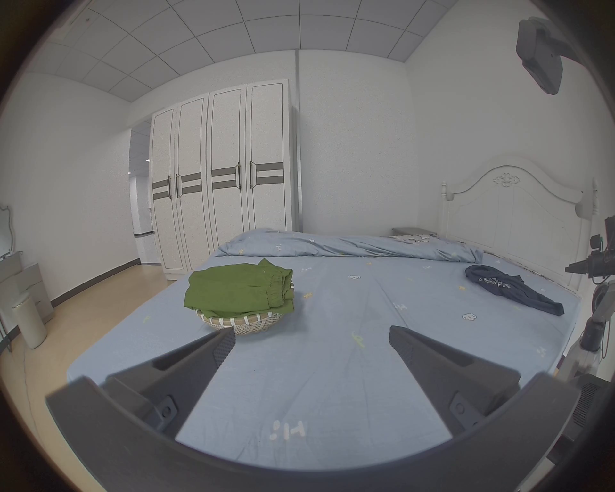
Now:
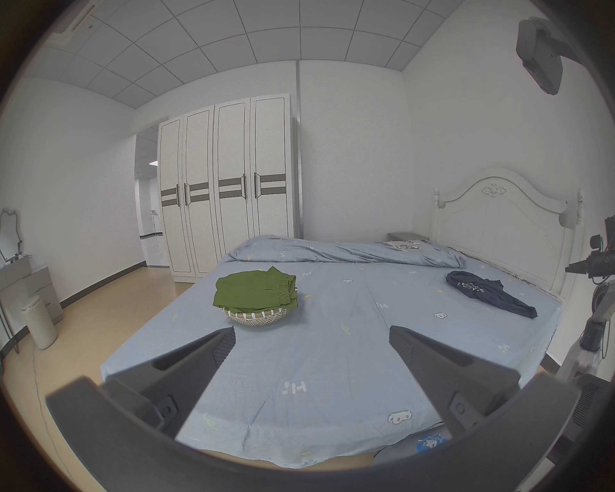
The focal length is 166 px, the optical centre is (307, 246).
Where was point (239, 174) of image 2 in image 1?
[233, 163]
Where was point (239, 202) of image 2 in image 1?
[234, 193]
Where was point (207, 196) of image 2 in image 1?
[199, 187]
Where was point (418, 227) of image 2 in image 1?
[424, 222]
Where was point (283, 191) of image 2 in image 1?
[281, 181]
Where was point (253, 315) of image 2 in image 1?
[232, 321]
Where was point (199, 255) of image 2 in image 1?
[191, 251]
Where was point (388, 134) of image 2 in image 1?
[392, 124]
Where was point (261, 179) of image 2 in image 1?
[257, 168]
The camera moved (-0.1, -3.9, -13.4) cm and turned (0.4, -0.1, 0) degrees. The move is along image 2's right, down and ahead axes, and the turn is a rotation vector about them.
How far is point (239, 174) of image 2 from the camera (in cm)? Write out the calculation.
Same point in image 1: (233, 163)
Lens distortion: too large to triangulate
Depth: about 146.7 cm
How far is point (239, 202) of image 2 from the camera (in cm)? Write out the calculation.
Same point in image 1: (234, 193)
Lens distortion: small
Corrected for the turn = (234, 193) rotated by (-0.4, 0.1, 0) degrees = (235, 194)
Shift in y = 194 - 202 = -8 px, too small to triangulate
Depth: about 153.4 cm
